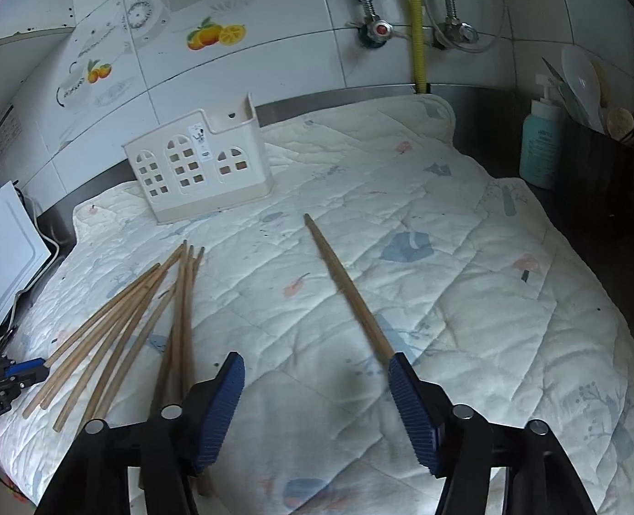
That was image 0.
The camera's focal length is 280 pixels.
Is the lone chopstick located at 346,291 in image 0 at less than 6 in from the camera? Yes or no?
no

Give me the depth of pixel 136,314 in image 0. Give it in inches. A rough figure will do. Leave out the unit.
9

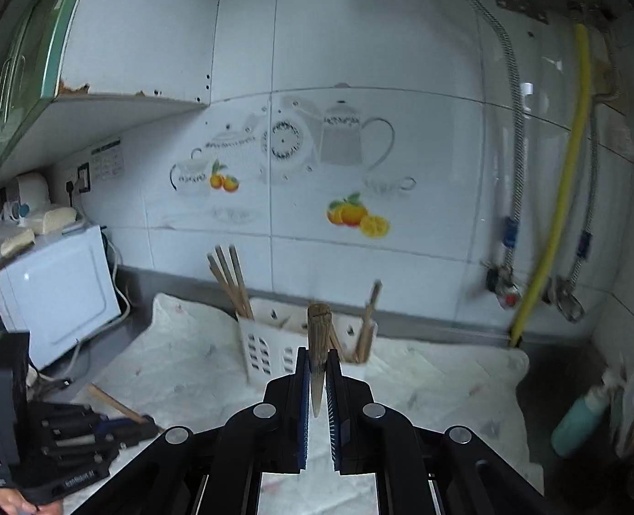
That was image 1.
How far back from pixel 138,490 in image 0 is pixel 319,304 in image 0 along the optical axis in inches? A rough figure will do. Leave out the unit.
4

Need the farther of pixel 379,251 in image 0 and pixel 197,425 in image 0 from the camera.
pixel 379,251 in image 0

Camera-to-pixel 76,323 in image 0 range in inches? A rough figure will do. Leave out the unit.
9

